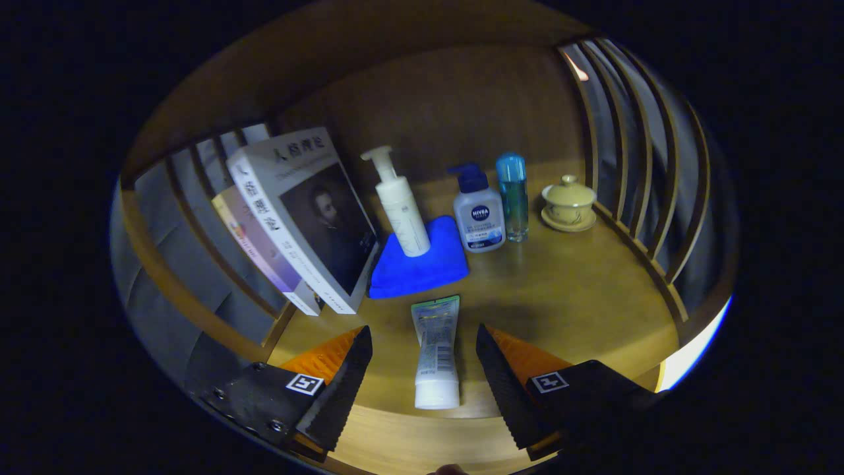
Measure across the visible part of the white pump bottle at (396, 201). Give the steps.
True span ~ 4.2 cm
Edges: (382, 208), (413, 195)
Span in pixels = sqrt((413 - 382)**2 + (208 - 195)**2) = 34 px
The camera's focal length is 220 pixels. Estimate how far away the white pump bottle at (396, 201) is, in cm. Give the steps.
Depth = focal length * true span / span in pixels = 220 * 4.2 / 34 = 27.2 cm
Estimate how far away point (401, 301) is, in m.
0.265
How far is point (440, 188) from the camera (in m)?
0.343
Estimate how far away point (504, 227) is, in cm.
27.8
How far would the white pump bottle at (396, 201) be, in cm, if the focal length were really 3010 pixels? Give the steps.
Depth = focal length * true span / span in pixels = 3010 * 4.2 / 34 = 371.8 cm
